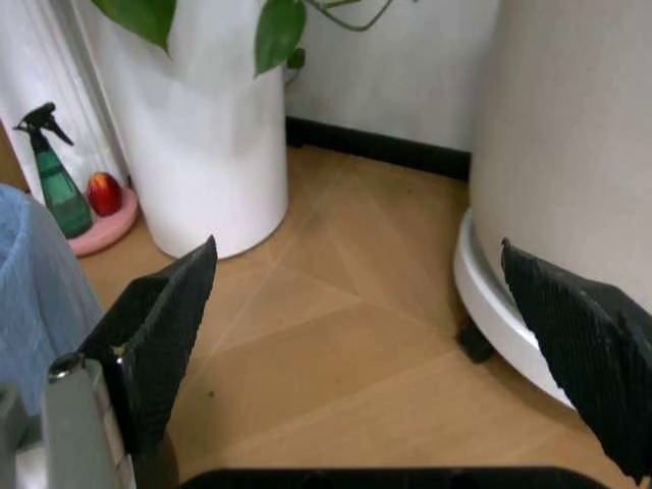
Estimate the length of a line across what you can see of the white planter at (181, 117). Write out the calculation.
Actual span ≈ 32.9 cm
Opposite edges: (119, 139), (281, 84)
Apparent span = √((281 − 119)² + (139 − 84)²) = 171 px
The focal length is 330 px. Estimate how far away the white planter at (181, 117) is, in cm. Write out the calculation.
Depth = focal length × actual span ÷ apparent span = 330 × 32.9 ÷ 171 = 63.5 cm
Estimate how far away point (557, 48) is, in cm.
32.8
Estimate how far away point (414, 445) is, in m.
0.466
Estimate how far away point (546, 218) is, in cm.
37.3
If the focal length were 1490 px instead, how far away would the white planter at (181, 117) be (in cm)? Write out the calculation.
Depth = focal length × actual span ÷ apparent span = 1490 × 32.9 ÷ 171 = 286.7 cm
